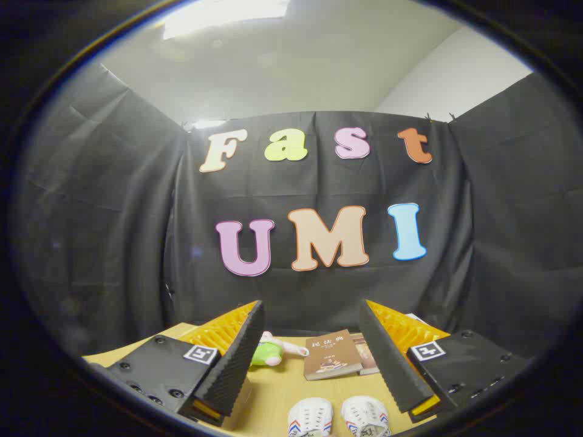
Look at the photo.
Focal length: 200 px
Hey, which is nearer the camera, point (x=229, y=162) or point (x=156, y=272)?
point (x=156, y=272)
Hey, which is nearer the camera, point (x=183, y=244) or the brown book at (x=331, y=355)?
the brown book at (x=331, y=355)
Hey, which is nearer the camera, point (x=217, y=342) or point (x=344, y=198)?
point (x=217, y=342)
I need to know if point (x=194, y=262) is closer than 20 inches to the camera. Yes or no?
no
Compute the norm of the vector from the brown book at (x=331, y=355) to point (x=217, y=342).
22.1 inches
